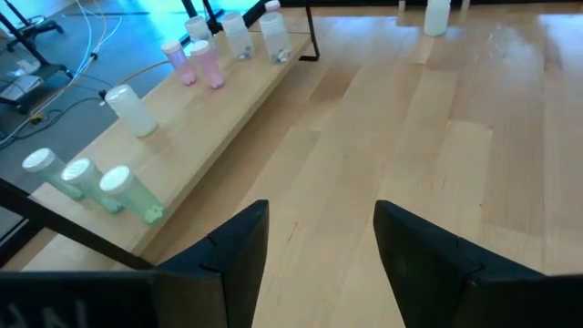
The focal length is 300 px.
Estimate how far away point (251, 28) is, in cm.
63.8
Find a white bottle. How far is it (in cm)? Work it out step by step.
Location: (124, 101)
Opposite edges: (120, 119), (142, 102)
Apparent size = √((142 − 120)² + (119 − 102)²) = 28 px
Physical size ≈ 3.4 cm
Depth = focal length × physical size / apparent size = 300 × 3.4 / 28 = 36.4 cm
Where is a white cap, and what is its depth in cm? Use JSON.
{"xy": [39, 159], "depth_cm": 29.4}
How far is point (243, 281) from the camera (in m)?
0.076
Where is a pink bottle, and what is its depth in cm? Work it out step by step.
Location: (173, 49)
Opposite edges: (168, 42), (193, 82)
Apparent size = √((193 − 168)² + (82 − 42)²) = 47 px
Physical size ≈ 6.3 cm
Depth = focal length × physical size / apparent size = 300 × 6.3 / 47 = 40.2 cm
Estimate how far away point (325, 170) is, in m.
0.343
